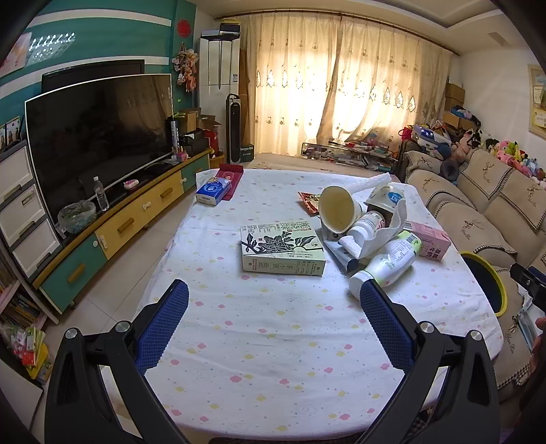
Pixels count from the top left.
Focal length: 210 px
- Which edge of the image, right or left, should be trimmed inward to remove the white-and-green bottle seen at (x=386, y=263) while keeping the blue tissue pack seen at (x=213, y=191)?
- right
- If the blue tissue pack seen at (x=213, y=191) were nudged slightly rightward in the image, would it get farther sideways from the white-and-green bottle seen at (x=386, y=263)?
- no
